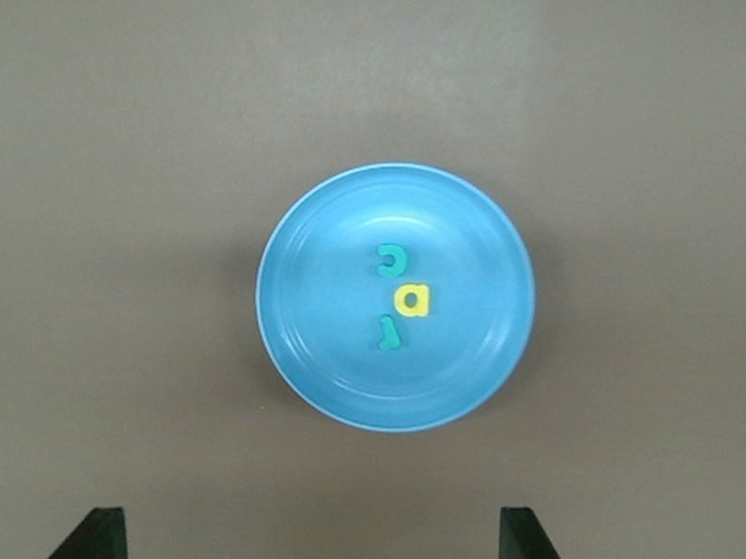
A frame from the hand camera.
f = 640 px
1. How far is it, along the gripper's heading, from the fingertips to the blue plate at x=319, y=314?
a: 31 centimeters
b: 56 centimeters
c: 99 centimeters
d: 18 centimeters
a: 31 centimeters
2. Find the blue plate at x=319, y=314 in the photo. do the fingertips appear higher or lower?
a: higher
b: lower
b: lower
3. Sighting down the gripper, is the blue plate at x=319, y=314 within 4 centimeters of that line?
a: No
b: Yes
b: Yes
